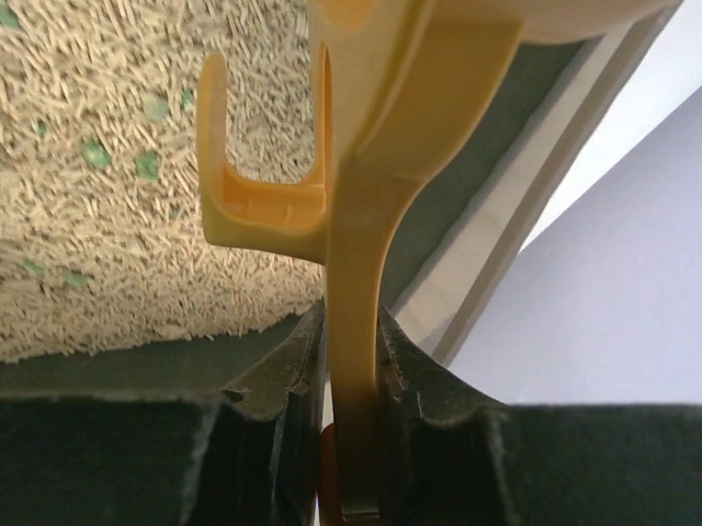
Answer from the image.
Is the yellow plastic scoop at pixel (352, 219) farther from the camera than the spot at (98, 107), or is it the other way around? The spot at (98, 107)
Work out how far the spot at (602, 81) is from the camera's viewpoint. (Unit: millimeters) 140 mm
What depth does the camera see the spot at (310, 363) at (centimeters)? 9.5 cm
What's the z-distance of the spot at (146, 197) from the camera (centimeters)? 14.3 cm
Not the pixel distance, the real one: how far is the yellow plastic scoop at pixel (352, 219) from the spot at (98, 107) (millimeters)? 94 mm
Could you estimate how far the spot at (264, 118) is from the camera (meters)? 0.149 m
